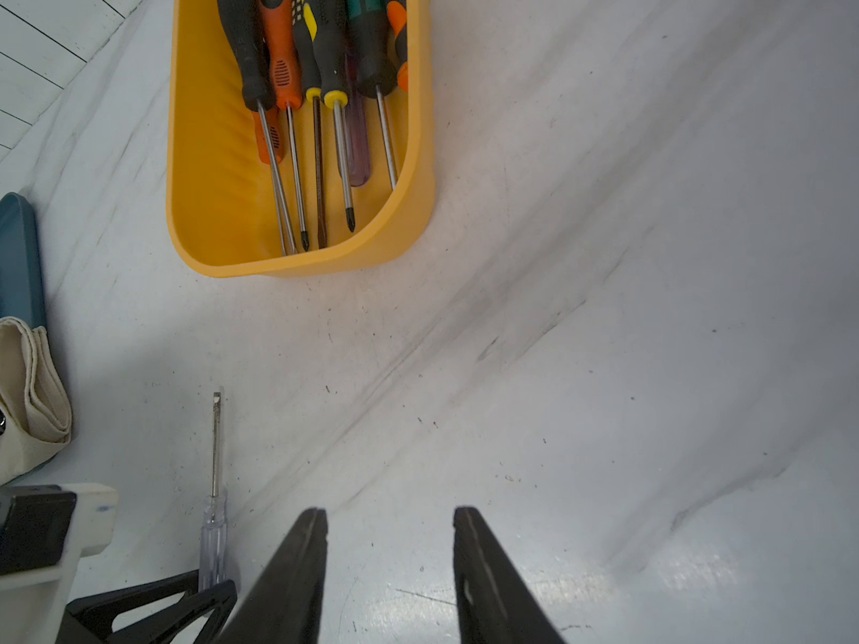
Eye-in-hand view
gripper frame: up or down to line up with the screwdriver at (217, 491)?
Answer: down
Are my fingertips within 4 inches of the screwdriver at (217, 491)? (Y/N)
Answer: N
